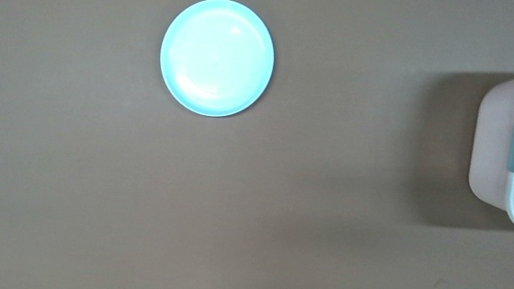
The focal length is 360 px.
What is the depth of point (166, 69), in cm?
59.1
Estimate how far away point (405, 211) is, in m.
0.61
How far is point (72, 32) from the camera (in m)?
0.61
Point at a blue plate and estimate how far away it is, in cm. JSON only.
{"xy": [216, 51], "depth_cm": 58.9}
